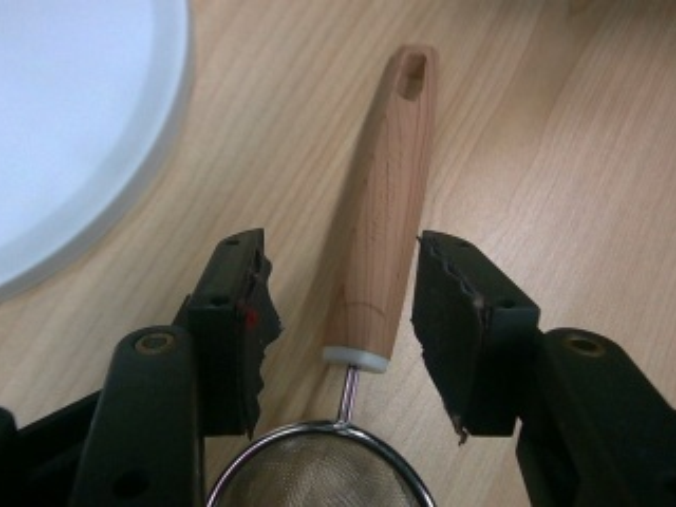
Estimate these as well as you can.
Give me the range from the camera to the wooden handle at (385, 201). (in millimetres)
About 148 mm
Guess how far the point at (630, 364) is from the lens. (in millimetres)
About 68 mm
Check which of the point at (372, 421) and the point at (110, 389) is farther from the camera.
The point at (372, 421)
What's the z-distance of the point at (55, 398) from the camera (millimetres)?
About 139 mm
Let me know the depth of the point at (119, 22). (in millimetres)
About 159 mm
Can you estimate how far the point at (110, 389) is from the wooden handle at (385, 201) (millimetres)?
About 106 mm
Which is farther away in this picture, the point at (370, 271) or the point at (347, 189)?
The point at (347, 189)
